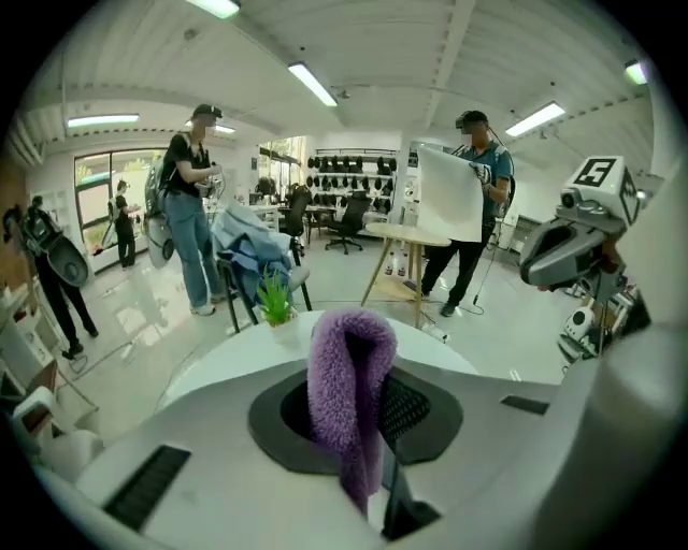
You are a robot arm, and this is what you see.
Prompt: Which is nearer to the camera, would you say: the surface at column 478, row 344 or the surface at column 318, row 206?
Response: The surface at column 478, row 344.

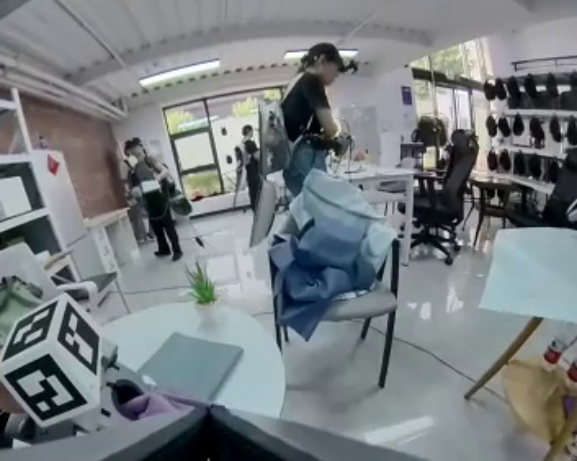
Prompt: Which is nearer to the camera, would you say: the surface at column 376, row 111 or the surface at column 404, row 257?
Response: The surface at column 404, row 257.

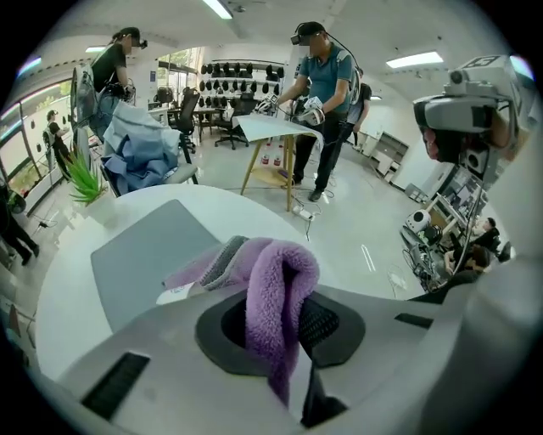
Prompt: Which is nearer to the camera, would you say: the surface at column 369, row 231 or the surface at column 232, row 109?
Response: The surface at column 369, row 231.

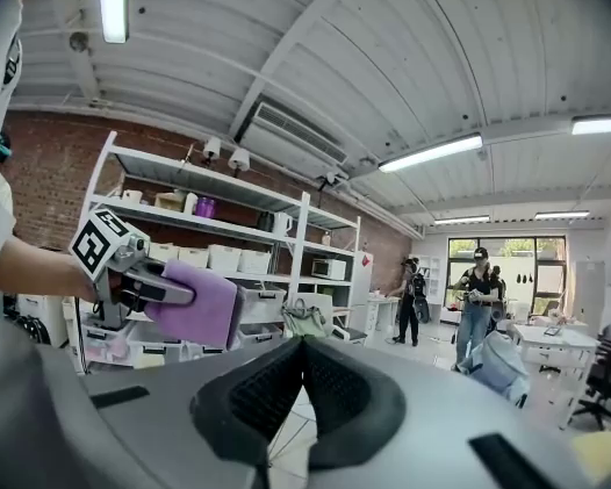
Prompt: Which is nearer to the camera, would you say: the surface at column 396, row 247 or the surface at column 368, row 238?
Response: The surface at column 368, row 238.

